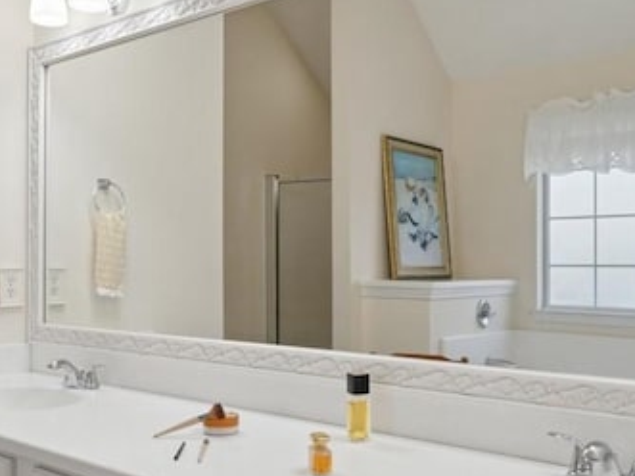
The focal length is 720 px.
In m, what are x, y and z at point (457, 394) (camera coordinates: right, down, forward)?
(0.30, 0.33, 1.53)

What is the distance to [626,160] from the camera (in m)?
1.41

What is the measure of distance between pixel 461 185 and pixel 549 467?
0.62 meters

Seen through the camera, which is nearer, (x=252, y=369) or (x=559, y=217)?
(x=559, y=217)

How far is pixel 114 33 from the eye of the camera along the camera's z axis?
232 cm

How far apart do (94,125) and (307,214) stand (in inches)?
38.0

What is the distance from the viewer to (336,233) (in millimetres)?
1823

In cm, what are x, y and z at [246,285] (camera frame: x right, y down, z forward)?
(-20, 13, 198)

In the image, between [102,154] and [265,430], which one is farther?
[102,154]

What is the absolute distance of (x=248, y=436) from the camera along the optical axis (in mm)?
1602

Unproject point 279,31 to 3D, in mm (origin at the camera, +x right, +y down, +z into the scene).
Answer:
(-103, -546, 1922)

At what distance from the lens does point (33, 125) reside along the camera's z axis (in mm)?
2523

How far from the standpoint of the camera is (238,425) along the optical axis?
167 centimetres

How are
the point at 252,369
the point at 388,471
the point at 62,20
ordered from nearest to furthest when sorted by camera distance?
1. the point at 388,471
2. the point at 252,369
3. the point at 62,20

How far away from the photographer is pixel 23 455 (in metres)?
1.56

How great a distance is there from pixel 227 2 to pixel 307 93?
1.29ft

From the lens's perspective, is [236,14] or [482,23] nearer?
[482,23]

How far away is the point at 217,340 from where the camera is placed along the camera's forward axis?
2007 millimetres

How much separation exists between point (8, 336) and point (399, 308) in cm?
151

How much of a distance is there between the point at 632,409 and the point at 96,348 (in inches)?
64.5

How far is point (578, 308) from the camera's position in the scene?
1462mm

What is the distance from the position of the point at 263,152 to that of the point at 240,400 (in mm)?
675

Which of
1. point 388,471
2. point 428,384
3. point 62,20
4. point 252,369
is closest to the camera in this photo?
point 388,471
